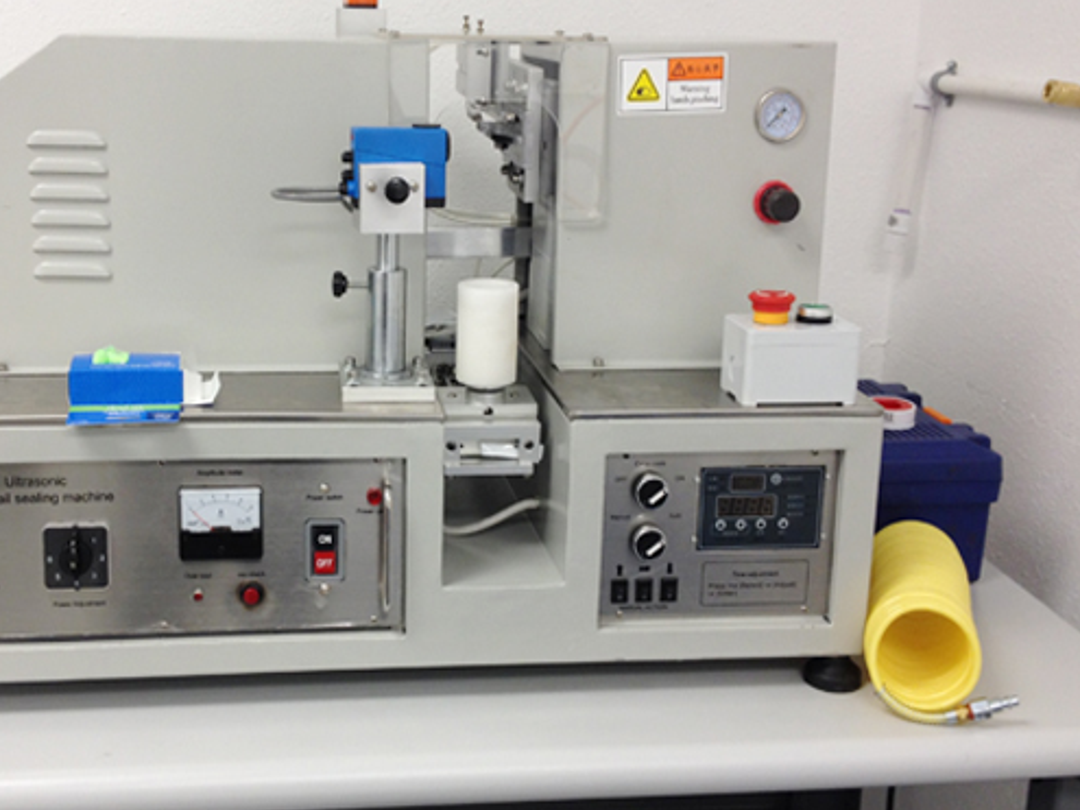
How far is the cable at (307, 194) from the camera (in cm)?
111.3
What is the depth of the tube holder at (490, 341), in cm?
115.0
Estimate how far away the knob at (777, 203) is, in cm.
120.1
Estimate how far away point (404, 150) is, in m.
1.10
